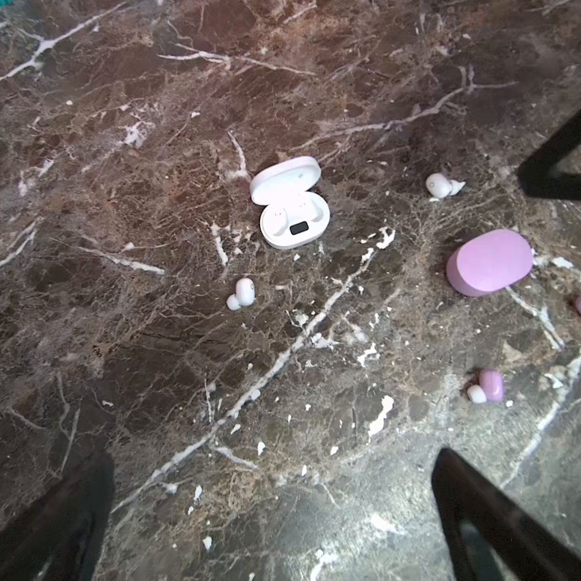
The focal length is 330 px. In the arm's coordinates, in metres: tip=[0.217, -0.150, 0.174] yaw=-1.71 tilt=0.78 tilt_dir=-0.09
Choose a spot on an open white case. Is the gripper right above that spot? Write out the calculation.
Open white case: pixel (288, 204)
Going straight down, the gripper lands at: (277, 421)
Gap right in the image ≈ 0.012 m
Gap up in the image ≈ 0.163 m
Image right, in the arm's axes = (cos(yaw), sin(yaw)) = (cos(-1.71), sin(-1.71)) = (-0.139, -0.990)
Image up, in the arm's axes = (-sin(yaw), cos(yaw)) = (0.990, -0.139)
Move = gap right * image right + gap up * image up = 0.012 * (-0.139, -0.990) + 0.163 * (0.990, -0.139) = (0.160, -0.035) m
New position = tip + move = (0.217, -0.150) + (0.160, -0.035) = (0.377, -0.185) m
Distance to move = sqrt(0.160^2 + (-0.035)^2) = 0.164 m
Lined up (within 0.02 m)? 0.164 >= 0.02, so no
